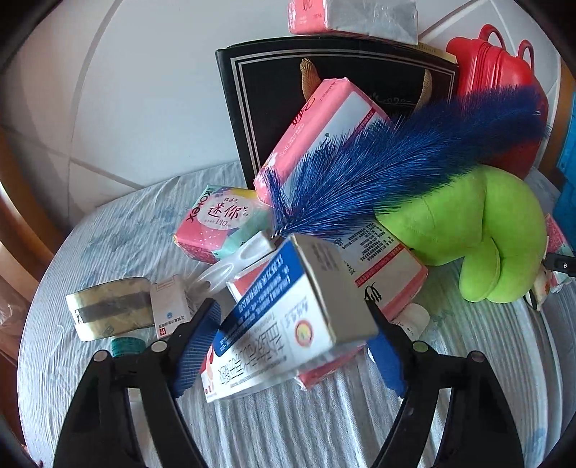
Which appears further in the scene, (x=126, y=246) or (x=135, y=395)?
(x=126, y=246)

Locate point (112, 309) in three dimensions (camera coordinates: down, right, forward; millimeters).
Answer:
(54, -144, 133)

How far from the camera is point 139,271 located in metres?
0.215

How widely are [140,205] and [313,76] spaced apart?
312mm

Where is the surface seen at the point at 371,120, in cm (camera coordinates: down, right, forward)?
(-8.8, 5.9, 13.2)

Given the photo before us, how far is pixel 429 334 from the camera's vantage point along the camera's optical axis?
0.144m

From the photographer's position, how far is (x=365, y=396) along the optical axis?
124mm

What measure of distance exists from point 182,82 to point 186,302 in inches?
11.70

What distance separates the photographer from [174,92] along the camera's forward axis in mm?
238

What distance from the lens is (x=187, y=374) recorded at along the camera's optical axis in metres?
0.068

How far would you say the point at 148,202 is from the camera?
29.9 centimetres

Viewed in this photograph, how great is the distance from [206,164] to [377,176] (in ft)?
1.010

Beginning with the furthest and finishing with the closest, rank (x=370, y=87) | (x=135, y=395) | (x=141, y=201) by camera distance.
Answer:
(x=141, y=201)
(x=370, y=87)
(x=135, y=395)

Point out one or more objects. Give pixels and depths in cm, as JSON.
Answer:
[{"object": "pink pack", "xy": [317, 133], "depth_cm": 14.1}]

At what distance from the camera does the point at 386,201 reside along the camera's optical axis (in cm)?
13.4

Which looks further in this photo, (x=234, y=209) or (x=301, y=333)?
(x=234, y=209)

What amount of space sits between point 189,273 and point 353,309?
182 mm

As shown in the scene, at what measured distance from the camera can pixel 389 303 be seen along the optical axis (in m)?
0.122
